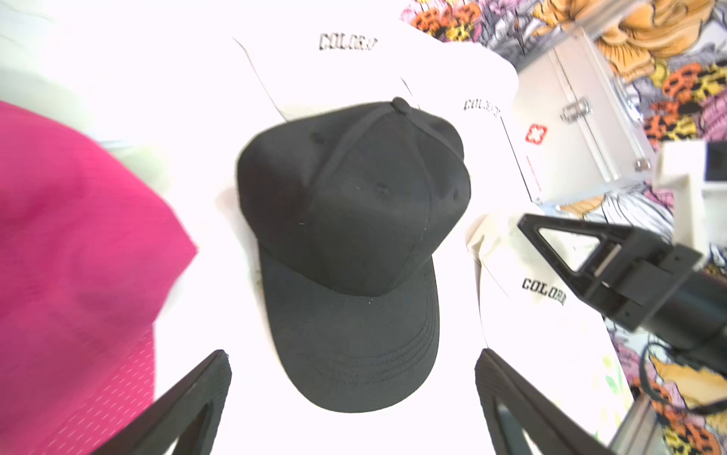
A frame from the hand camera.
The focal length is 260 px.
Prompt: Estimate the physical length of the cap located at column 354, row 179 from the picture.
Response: About 22.0 cm

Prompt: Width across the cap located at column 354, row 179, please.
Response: About 14.2 cm

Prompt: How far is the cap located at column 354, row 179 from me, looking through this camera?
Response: About 15.6 cm

